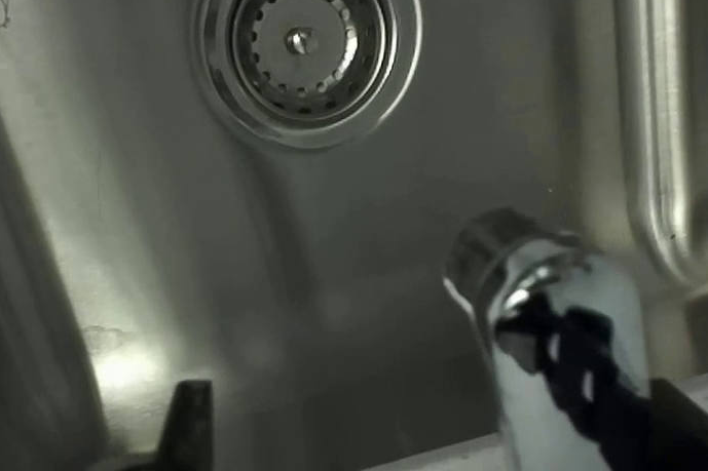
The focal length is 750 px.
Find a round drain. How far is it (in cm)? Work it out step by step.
Pixel: (309, 23)
Edge pixels: (199, 42), (418, 42)
Apparent size = 418 - 199 = 219 px
Physical size ~ 12.2 cm
Depth = focal length * physical size / apparent size = 750 * 12.2 / 219 = 41.8 cm
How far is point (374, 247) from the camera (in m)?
0.443
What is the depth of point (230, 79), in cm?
40.6
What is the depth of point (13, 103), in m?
0.381
